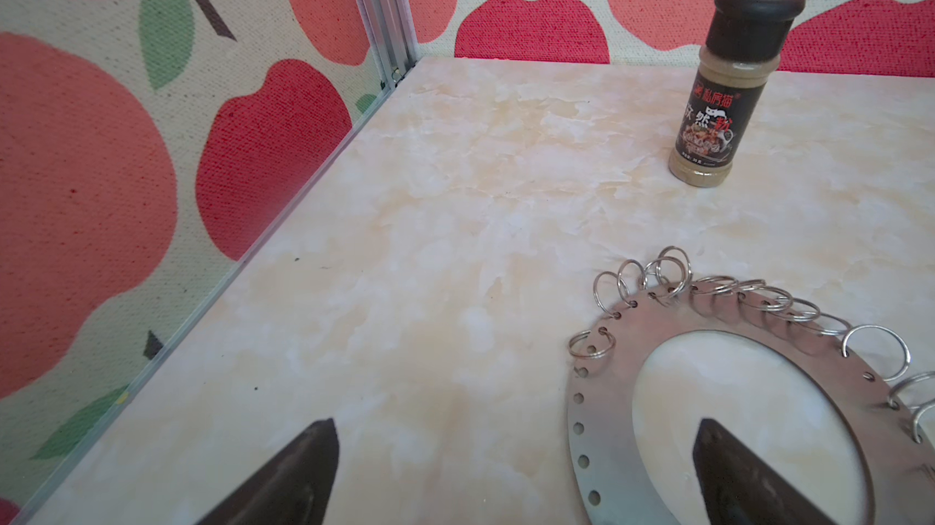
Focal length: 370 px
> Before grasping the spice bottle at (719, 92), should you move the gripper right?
yes
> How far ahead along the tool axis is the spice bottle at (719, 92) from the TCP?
Projected onto the approach axis, the distance from the fingertips to the spice bottle at (719, 92) comes to 6.2 inches.
